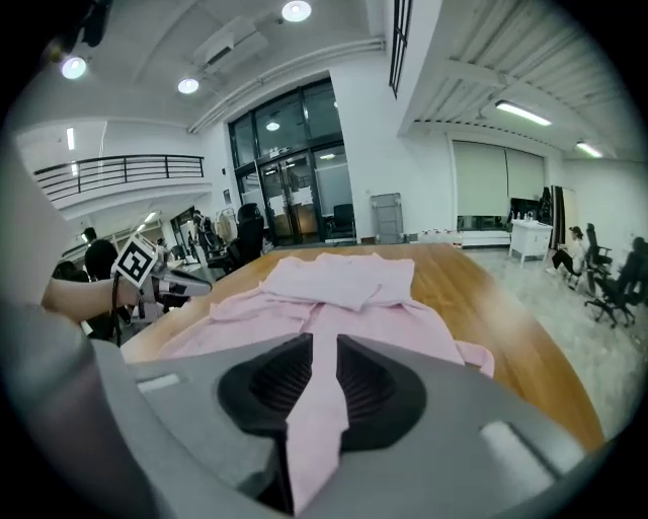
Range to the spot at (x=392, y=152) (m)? 2.72 m.
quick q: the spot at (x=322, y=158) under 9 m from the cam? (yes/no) Yes.
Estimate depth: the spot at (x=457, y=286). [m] 0.32 m.
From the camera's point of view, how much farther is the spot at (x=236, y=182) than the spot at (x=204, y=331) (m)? 3.99 m.
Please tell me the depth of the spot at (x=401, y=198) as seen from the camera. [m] 3.00 m.
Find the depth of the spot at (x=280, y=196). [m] 4.12 m.
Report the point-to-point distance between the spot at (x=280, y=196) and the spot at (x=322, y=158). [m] 1.56 m.
